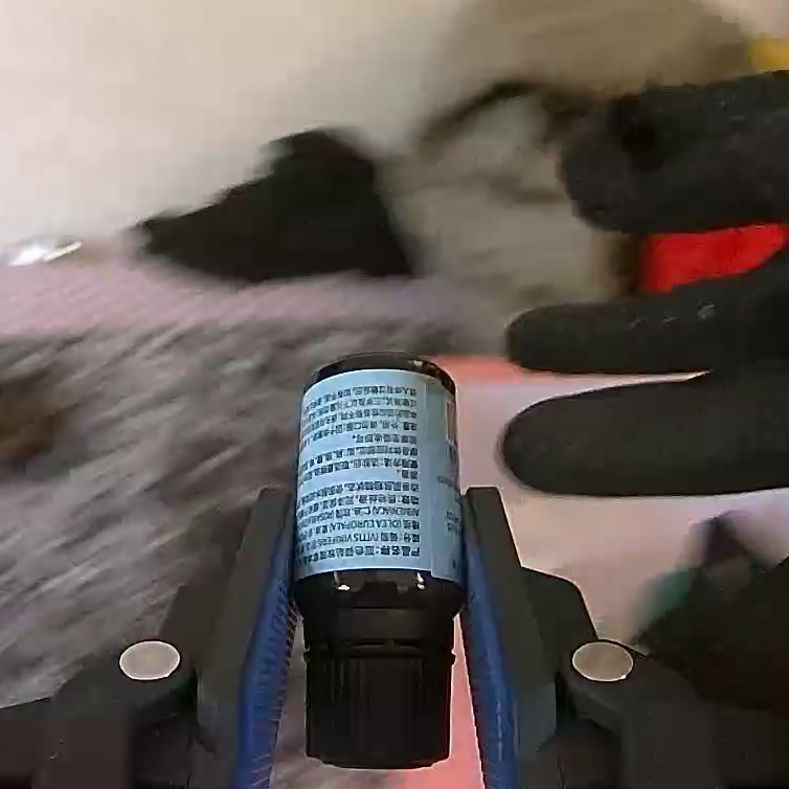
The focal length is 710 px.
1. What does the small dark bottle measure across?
~25 mm.
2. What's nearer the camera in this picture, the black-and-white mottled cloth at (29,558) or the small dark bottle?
The small dark bottle.
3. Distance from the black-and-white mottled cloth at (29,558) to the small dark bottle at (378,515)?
~449 mm.
